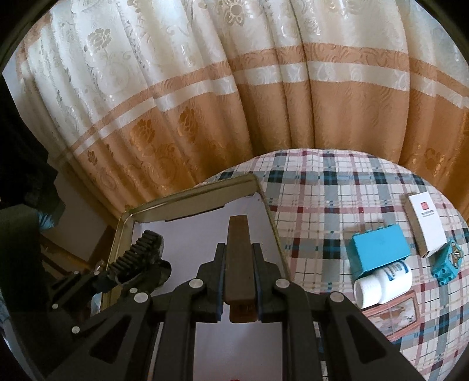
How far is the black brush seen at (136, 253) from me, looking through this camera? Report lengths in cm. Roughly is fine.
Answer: 15 centimeters
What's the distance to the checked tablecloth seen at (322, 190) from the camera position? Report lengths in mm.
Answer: 225 millimeters
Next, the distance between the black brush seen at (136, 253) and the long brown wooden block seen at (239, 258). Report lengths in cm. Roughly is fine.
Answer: 11 centimeters
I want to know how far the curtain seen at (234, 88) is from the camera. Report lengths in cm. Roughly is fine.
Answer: 28 centimeters
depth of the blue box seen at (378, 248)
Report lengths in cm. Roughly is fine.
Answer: 13 centimeters
